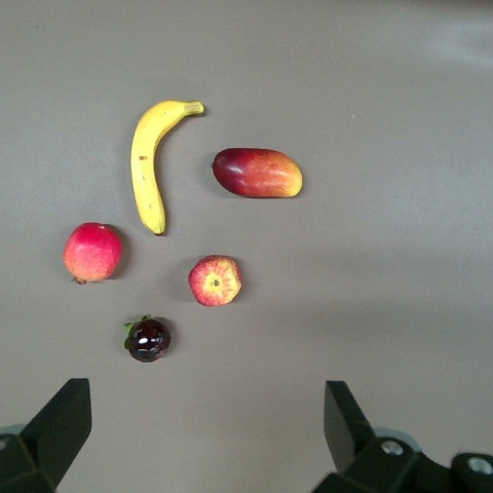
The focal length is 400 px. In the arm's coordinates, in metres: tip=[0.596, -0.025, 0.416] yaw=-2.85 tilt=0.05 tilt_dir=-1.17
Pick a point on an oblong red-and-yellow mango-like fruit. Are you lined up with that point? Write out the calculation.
Oblong red-and-yellow mango-like fruit: at (257, 174)
Where the gripper would land: (226, 286)
Gap right in the image ≈ 0.043 m
Gap up in the image ≈ 0.147 m
Image right, in the arm's axes = (cos(yaw), sin(yaw)) = (cos(-2.85), sin(-2.85)) = (-0.958, -0.287)
Image up, in the arm's axes = (-sin(yaw), cos(yaw)) = (0.287, -0.958)
Move = gap right · image right + gap up · image up = 0.043 · (-0.958, -0.287) + 0.147 · (0.287, -0.958) = (0.001, -0.153) m
Goal = tip + move = (0.596, -0.025) + (0.001, -0.153) = (0.597, -0.178) m
Length of the move = √(0.001² + (-0.153)²) = 0.153 m
Lined up (within 0.02 m)? 0.153 ≥ 0.02, so no
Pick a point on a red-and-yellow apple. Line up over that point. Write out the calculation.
Red-and-yellow apple: at (214, 277)
Where the gripper would land: (226, 286)
Gap right in the image ≈ -0.016 m
Gap up in the image ≈ 0.012 m
Image right, in the arm's axes = (cos(yaw), sin(yaw)) = (cos(-2.85), sin(-2.85)) = (-0.958, -0.287)
Image up, in the arm's axes = (-sin(yaw), cos(yaw)) = (0.287, -0.958)
Move = gap right · image right + gap up · image up = -0.016 · (-0.958, -0.287) + 0.012 · (0.287, -0.958) = (0.019, -0.007) m
Goal = tip + move = (0.596, -0.025) + (0.019, -0.007) = (0.615, -0.032) m
Length of the move = √(0.019² + (-0.007)²) = 0.02025 m
Already lined up (within 0.02 m)? 0.02025 ≥ 0.02, so no
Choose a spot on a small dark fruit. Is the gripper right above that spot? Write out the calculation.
Small dark fruit: at (148, 336)
Where the gripper would land: (226, 286)
Gap right in the image ≈ -0.109 m
Gap up in the image ≈ -0.070 m
Image right, in the arm's axes = (cos(yaw), sin(yaw)) = (cos(-2.85), sin(-2.85)) = (-0.958, -0.287)
Image up, in the arm's axes = (-sin(yaw), cos(yaw)) = (0.287, -0.958)
Move = gap right · image right + gap up · image up = -0.109 · (-0.958, -0.287) + (-0.070) · (0.287, -0.958) = (0.084, 0.098) m
Goal = tip + move = (0.596, -0.025) + (0.084, 0.098) = (0.680, 0.073) m
Length of the move = √(0.084² + 0.098²) = 0.129 m
Lined up (within 0.02 m)? 0.129 ≥ 0.02, so no
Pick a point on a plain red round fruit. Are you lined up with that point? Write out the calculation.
Plain red round fruit: at (92, 247)
Where the gripper would land: (226, 286)
Gap right in the image ≈ -0.173 m
Gap up in the image ≈ 0.055 m
Image right, in the arm's axes = (cos(yaw), sin(yaw)) = (cos(-2.85), sin(-2.85)) = (-0.958, -0.287)
Image up, in the arm's axes = (-sin(yaw), cos(yaw)) = (0.287, -0.958)
Move = gap right · image right + gap up · image up = -0.173 · (-0.958, -0.287) + 0.055 · (0.287, -0.958) = (0.182, -0.003) m
Goal = tip + move = (0.596, -0.025) + (0.182, -0.003) = (0.778, -0.028) m
Length of the move = √(0.182² + (-0.003)²) = 0.182 m
Lined up (within 0.02 m)? 0.182 ≥ 0.02, so no
